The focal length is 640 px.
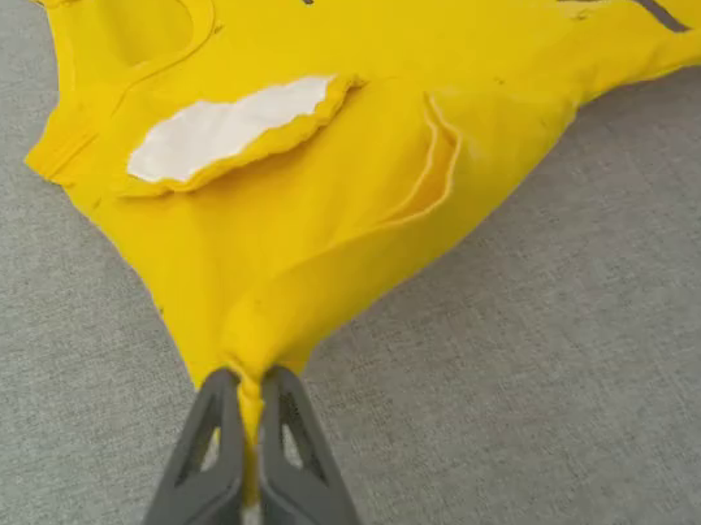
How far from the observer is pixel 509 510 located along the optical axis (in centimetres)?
19.1

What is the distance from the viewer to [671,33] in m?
0.257

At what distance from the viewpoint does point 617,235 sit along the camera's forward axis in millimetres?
235

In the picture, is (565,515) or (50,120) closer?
(565,515)

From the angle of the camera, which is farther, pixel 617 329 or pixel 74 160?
pixel 74 160

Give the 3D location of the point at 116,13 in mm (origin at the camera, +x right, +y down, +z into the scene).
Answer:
(-121, -129, 326)

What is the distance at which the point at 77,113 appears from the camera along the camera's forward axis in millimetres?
264

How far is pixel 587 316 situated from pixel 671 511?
63 millimetres

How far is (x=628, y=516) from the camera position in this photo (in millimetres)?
192

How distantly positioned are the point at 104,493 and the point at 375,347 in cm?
9.7

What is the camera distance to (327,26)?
29.4 centimetres

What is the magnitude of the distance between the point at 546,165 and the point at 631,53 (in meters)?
0.050

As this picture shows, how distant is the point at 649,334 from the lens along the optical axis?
0.218 m

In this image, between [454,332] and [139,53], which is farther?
[139,53]

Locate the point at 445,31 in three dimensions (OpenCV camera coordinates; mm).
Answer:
(39, -96, 279)

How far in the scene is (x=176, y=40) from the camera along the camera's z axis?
30.2 centimetres

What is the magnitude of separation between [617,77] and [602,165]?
32 millimetres

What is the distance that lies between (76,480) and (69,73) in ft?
0.604

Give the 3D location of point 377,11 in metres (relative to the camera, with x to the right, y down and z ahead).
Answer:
(0.011, -0.114, 0.300)

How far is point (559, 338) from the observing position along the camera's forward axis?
216 mm

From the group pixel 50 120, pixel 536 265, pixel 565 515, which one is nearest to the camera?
pixel 565 515

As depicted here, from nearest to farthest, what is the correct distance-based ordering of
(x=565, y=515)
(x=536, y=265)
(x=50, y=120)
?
(x=565, y=515), (x=536, y=265), (x=50, y=120)

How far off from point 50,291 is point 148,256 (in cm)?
4.9
